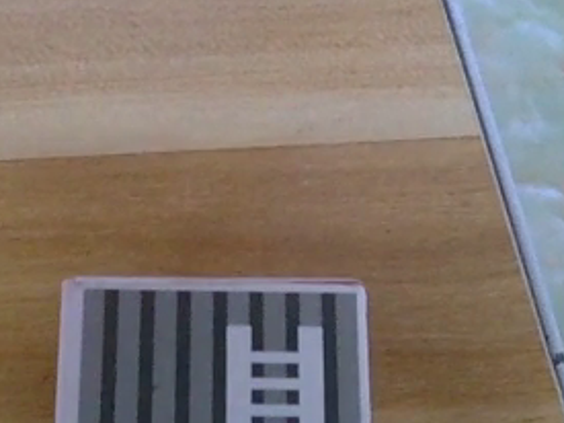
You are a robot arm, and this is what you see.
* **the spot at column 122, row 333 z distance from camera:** 6.7 centimetres
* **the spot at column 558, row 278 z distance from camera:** 31.1 centimetres
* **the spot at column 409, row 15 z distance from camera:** 14.5 centimetres
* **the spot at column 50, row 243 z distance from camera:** 11.4 centimetres
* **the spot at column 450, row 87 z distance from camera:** 13.8 centimetres
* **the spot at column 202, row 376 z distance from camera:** 6.6 centimetres
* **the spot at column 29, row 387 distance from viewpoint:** 10.4 centimetres
